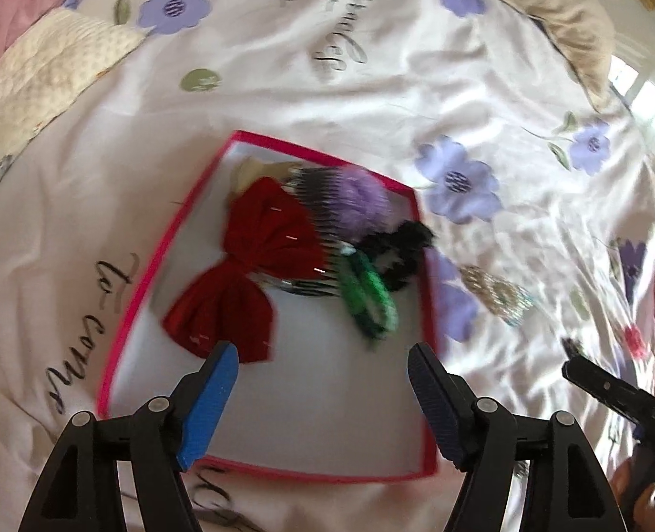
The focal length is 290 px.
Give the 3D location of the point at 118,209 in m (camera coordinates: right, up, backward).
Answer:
(-0.181, 0.050, -0.205)

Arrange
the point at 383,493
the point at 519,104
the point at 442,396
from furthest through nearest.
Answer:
the point at 519,104 → the point at 383,493 → the point at 442,396

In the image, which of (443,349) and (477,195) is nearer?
(443,349)

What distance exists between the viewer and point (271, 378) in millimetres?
179

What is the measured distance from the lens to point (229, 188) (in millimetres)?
257

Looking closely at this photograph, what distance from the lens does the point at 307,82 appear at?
35.8 cm

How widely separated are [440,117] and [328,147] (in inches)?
9.04

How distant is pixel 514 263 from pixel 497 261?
37 mm

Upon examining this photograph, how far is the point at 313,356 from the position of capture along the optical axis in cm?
19.8

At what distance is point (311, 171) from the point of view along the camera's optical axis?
0.25 metres

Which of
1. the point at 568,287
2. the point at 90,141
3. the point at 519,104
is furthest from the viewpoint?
the point at 519,104

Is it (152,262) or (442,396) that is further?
(152,262)

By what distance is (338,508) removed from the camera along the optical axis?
128 mm

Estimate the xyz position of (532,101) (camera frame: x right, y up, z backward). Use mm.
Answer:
(406, 326, -407)

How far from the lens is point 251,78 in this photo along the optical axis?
0.34 metres

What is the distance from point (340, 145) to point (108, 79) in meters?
0.35

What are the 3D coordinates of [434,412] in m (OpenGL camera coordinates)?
(0.035, -0.047, -0.082)

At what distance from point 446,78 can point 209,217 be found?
0.44 m

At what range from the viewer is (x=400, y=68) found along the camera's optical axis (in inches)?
15.05

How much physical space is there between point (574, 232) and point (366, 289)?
1.822 feet

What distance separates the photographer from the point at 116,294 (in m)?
0.17

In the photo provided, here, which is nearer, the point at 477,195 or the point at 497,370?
the point at 497,370

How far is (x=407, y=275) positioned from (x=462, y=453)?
18.6 cm
